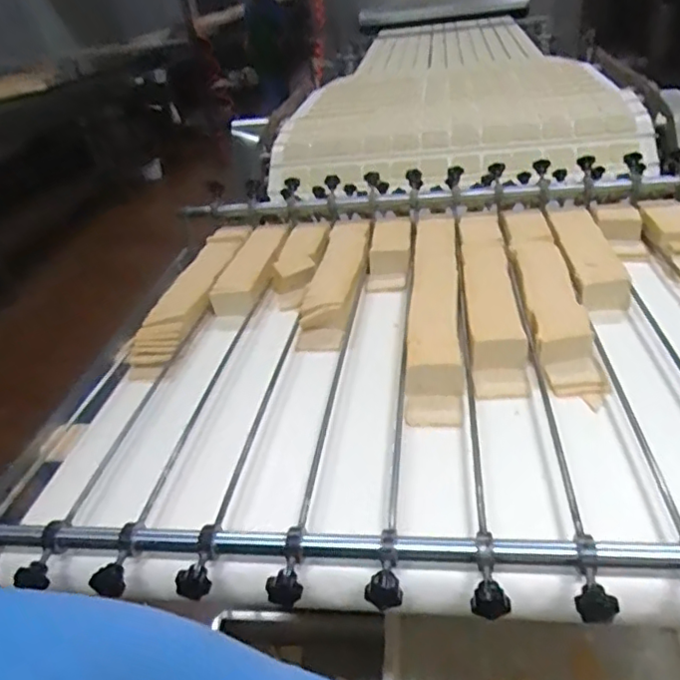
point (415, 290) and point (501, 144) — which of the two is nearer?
point (415, 290)

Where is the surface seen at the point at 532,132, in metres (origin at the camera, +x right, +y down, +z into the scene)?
(0.559, -0.603, 1.717)

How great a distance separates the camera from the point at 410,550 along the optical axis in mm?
596

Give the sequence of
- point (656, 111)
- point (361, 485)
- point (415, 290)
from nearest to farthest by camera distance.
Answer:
point (361, 485) < point (415, 290) < point (656, 111)

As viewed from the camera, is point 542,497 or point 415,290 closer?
point 542,497

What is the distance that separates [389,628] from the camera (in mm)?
1357

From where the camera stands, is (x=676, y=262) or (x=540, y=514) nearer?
(x=540, y=514)

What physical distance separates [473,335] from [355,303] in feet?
0.825

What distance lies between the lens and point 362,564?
629 mm

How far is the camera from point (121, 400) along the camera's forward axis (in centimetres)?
93.2

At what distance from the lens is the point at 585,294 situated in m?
0.933

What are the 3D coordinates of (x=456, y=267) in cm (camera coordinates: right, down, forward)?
(20.8, -12.9, 105.8)

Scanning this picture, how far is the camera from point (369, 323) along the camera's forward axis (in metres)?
1.012

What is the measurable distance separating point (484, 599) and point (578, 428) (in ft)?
1.112

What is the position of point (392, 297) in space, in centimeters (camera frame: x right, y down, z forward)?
(9.6, -7.7, 108.1)

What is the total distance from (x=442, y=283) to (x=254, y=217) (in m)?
0.578

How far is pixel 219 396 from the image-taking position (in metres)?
0.912

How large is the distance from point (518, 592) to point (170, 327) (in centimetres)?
72.2

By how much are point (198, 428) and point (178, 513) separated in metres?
0.133

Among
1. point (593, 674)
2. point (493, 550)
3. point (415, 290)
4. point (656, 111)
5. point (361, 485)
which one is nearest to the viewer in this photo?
point (493, 550)

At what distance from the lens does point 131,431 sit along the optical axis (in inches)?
33.26

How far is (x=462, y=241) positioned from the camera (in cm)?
113.3

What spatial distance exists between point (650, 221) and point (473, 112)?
82.4 cm
